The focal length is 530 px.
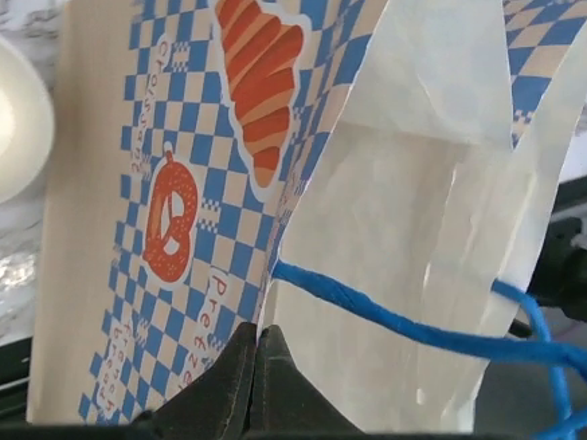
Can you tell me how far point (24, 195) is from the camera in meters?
0.341

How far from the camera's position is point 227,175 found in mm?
182

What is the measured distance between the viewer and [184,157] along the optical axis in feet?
0.668

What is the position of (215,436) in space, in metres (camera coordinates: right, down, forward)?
(-0.011, 0.030, 0.070)

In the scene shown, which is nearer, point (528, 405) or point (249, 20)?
point (249, 20)

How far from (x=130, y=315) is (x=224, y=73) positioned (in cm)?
11.5

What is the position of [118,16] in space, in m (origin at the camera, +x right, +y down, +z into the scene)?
(-0.084, -0.097, 0.257)

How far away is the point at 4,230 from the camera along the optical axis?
13.31 inches

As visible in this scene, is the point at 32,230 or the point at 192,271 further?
the point at 32,230

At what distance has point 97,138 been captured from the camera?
0.905 ft

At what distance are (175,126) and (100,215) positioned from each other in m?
0.086

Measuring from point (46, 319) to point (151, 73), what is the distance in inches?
7.31

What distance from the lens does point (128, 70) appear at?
246 mm

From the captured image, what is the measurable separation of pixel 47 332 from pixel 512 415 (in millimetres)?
566

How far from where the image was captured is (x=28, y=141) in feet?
1.055

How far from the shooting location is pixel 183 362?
19.2 centimetres

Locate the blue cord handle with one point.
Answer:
(414, 327)
